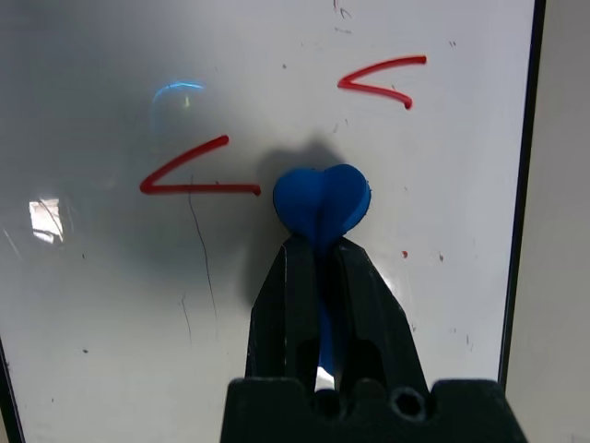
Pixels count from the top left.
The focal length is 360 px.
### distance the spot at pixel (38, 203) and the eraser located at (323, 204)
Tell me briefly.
9.4 cm

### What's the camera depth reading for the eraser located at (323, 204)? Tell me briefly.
About 11.9 cm.

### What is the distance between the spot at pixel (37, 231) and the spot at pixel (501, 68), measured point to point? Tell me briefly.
Straight line: 17.9 cm.

